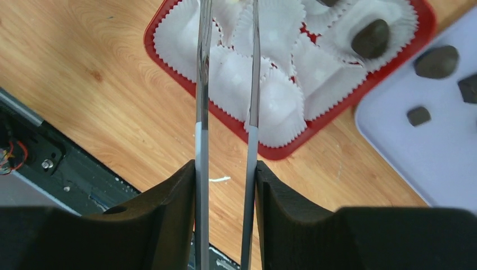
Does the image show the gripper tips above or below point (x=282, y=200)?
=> Above.
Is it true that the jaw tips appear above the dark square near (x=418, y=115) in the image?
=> No.
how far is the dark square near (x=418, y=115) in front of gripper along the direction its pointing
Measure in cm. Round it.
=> About 10 cm.
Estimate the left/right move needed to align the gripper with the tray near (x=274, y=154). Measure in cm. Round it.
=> Right: 5 cm.
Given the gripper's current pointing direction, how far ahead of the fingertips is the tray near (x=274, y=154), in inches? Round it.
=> About 3 in.
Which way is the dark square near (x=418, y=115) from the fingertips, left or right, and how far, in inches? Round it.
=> Right: 8 in.
